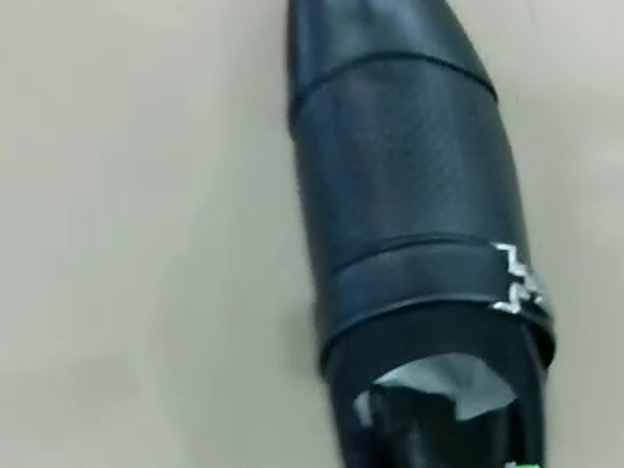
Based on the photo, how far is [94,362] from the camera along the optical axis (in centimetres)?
31.5

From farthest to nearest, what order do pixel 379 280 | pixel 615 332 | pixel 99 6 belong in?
pixel 99 6
pixel 615 332
pixel 379 280

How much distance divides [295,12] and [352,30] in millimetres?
33

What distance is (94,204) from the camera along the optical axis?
309mm

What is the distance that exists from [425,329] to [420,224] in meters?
0.036

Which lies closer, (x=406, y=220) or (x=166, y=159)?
(x=406, y=220)

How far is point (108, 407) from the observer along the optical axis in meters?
0.316

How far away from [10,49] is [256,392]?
210mm

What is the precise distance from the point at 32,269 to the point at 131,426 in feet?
0.302

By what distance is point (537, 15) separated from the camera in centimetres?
27.7

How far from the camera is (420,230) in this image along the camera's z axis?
0.707ft

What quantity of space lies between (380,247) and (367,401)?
0.166 feet

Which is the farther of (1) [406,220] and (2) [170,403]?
(2) [170,403]

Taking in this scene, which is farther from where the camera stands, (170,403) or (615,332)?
(170,403)

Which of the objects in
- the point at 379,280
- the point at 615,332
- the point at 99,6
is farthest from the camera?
the point at 99,6

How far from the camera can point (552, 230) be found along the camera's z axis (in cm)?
28.3

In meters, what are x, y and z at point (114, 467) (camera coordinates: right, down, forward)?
(-0.100, 0.117, 0.318)

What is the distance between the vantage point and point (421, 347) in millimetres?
196

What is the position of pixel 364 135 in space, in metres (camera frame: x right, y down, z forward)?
(0.018, -0.035, 0.235)

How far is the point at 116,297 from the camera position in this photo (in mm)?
311

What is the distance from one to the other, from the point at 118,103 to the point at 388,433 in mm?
193

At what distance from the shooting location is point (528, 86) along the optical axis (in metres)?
0.280

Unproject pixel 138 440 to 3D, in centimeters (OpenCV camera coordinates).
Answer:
(-8.6, 10.1, 31.5)
